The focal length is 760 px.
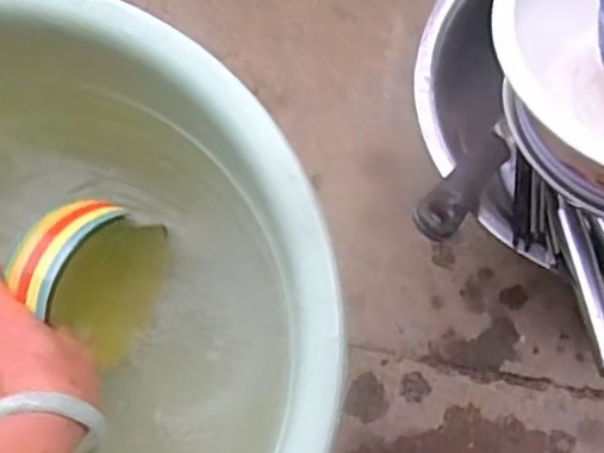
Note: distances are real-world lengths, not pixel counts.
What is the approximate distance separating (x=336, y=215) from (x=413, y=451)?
0.698ft

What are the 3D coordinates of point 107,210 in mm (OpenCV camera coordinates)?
(-128, -7, 551)

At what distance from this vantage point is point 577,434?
0.559 m

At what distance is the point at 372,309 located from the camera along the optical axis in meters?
0.615

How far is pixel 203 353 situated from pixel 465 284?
0.221 meters

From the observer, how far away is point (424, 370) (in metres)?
0.595

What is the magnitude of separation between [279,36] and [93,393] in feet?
1.338

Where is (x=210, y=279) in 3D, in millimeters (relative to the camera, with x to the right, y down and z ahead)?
(-65, 41, 576)

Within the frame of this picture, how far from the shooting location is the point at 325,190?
2.240ft

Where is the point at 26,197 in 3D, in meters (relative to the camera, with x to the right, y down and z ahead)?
(-0.212, -0.018, 0.654)

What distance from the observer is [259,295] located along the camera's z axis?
0.562m

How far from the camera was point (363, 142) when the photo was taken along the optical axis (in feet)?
2.309

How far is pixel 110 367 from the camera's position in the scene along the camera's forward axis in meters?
0.571

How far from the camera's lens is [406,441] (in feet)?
1.903

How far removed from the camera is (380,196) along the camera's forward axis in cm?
67.7
